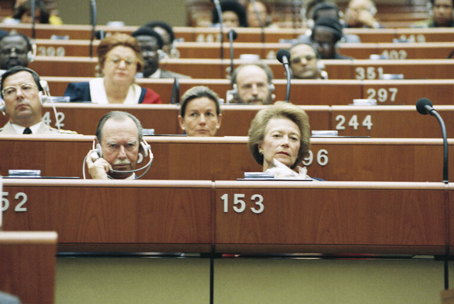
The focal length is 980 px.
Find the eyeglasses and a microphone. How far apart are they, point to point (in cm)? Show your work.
Eyeglasses: pixel (120, 60), depth ≈ 464.6 cm
Microphone: pixel (429, 110), depth ≈ 356.3 cm
Difference across the image ≈ 128.0 cm
Depth difference = 464.6 − 356.3 = 108.3 cm
Total distance = √(difference across the image² + depth difference²) = √(128.0² + 108.3²) = 167.7 cm
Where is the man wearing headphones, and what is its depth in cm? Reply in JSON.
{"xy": [116, 146], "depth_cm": 361.9}
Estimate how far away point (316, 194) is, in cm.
316.6
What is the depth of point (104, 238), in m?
3.124
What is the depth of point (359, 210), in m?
3.168
